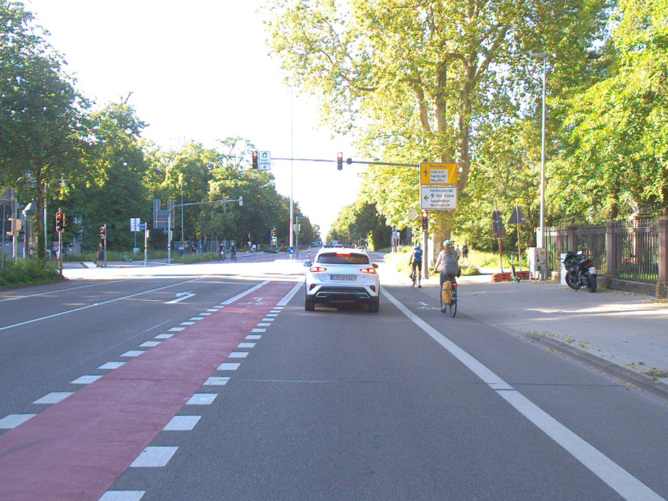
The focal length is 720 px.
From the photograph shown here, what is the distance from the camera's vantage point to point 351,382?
830 centimetres

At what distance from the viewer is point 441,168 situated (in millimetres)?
35012

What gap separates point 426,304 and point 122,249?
211ft

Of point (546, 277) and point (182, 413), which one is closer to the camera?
point (182, 413)

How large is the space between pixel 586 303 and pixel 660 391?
34.8ft

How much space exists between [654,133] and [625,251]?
456cm

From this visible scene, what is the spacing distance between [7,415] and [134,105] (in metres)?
76.4

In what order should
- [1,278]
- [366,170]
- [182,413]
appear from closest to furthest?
[182,413] → [1,278] → [366,170]

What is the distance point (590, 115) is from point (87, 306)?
14.9 meters

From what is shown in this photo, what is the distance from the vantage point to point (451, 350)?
430 inches

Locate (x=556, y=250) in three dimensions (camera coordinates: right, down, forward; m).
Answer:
(8.68, -0.01, 27.95)

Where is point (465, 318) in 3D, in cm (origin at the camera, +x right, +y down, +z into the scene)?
(299, 148, 1638)

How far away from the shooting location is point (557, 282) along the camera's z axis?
2566 centimetres

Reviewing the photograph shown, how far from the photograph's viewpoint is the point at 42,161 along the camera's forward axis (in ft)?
98.8

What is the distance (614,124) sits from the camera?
63.9 ft

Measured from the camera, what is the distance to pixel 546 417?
659 cm

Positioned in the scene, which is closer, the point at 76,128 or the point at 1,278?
the point at 1,278

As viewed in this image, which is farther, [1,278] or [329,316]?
[1,278]

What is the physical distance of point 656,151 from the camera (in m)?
17.3

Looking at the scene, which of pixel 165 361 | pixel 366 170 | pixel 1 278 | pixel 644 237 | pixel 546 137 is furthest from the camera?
pixel 366 170

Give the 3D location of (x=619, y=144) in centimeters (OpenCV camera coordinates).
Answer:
(771, -273, 1932)

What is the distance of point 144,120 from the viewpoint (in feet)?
253

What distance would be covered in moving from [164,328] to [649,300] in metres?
11.8
